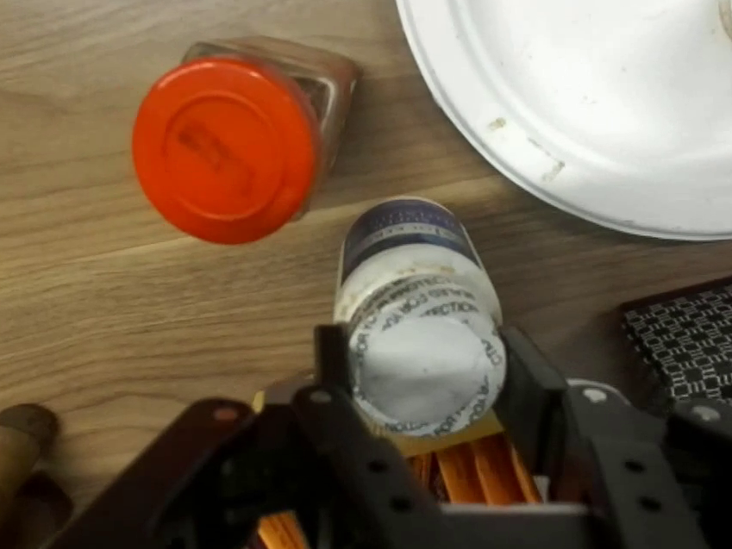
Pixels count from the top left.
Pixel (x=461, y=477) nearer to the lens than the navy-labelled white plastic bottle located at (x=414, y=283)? no
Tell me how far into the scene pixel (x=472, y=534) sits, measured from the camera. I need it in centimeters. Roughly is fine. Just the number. 9
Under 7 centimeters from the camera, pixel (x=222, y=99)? no
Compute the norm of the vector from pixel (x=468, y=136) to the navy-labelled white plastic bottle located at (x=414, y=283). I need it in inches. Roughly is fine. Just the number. 3
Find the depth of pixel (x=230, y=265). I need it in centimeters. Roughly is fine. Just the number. 27
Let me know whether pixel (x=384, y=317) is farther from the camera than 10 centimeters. yes
